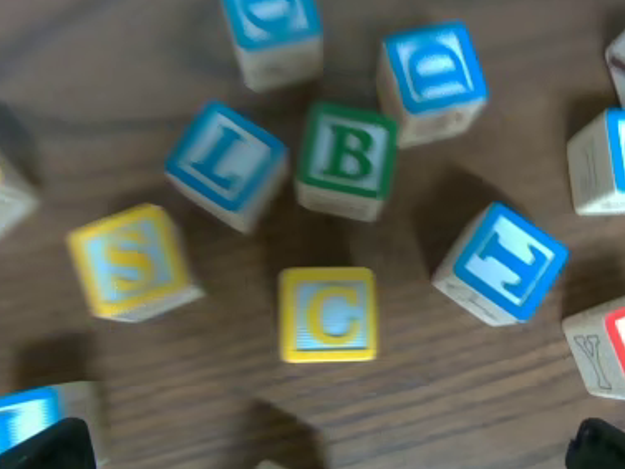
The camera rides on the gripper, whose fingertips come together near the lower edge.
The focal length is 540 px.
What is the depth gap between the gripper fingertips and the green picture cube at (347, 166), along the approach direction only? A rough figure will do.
11 cm in the pointing direction.

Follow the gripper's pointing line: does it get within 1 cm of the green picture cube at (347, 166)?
no

